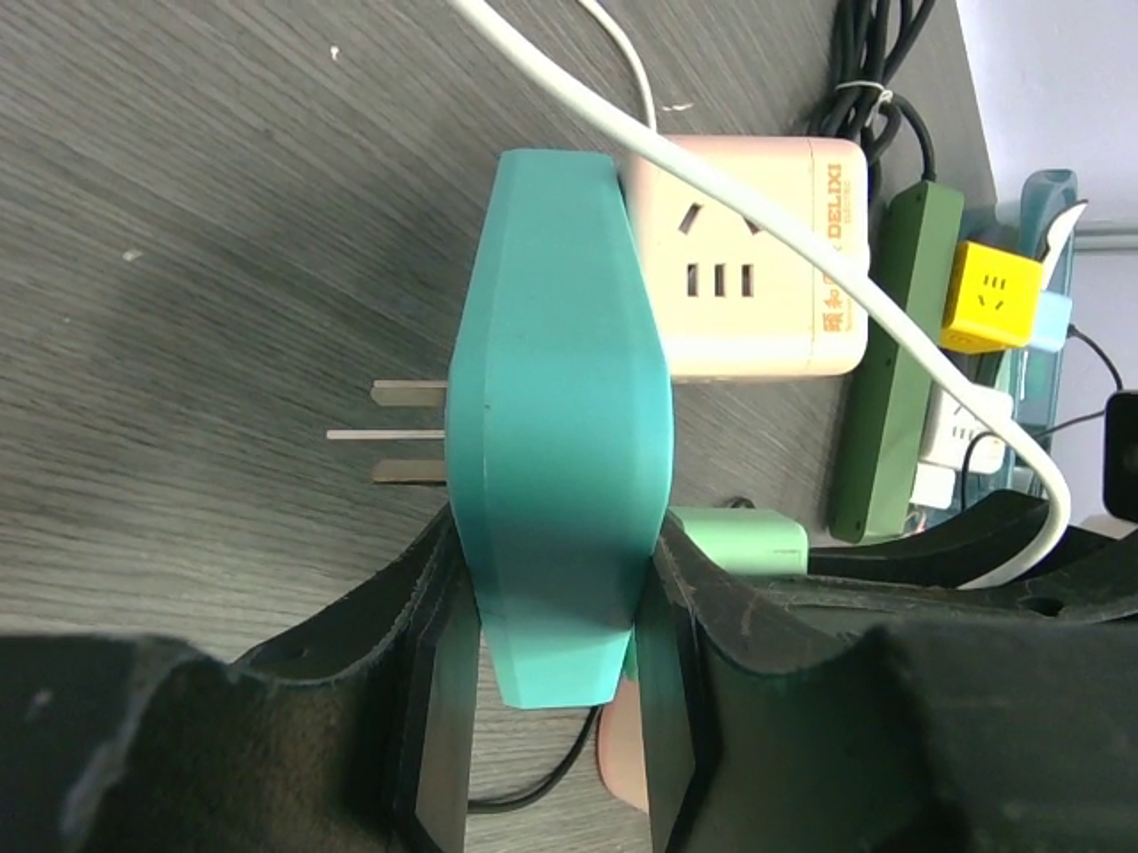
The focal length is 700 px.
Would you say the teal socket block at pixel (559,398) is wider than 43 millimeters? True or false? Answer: false
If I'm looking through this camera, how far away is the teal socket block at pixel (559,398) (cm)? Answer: 9.3
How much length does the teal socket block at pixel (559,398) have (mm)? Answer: 127
